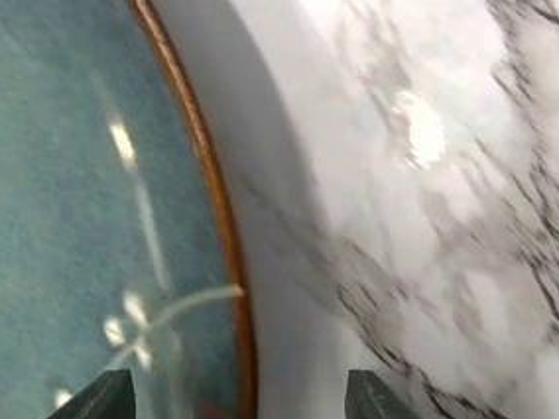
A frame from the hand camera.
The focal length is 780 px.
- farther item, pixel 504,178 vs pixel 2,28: Pixel 2,28.
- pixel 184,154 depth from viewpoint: 5.6 inches.
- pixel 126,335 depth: 6.4 inches.
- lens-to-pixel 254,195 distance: 6.0 inches.
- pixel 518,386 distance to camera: 5.3 inches.
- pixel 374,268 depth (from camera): 5.6 inches.
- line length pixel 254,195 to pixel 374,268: 1.1 inches.
